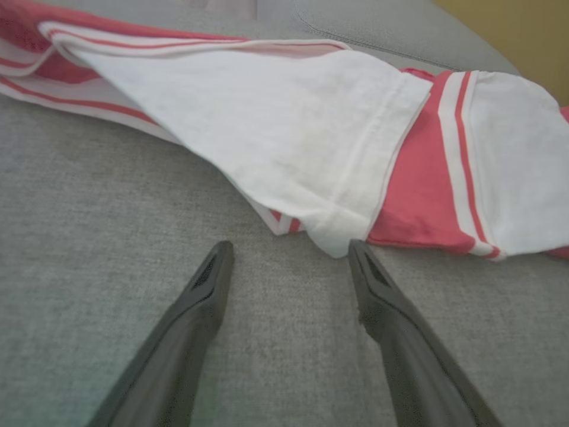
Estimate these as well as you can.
Seen from the camera, the point at (352,213) lies at a depth of 110 mm.
Looking through the camera, the point at (176,162) is about 120 mm away.
The Euclidean distance from the point at (268,339) to the point at (176,162) measures 79 mm.
In camera coordinates, the point at (71,248) has a depth of 89 mm.
In this image, the depth of the point at (268,339) is roughly 86 mm.
Judging by eye, the point at (352,389) is 83 mm from the camera.
Relative to the camera, the point at (8,260) sits at a depth of 83 mm.
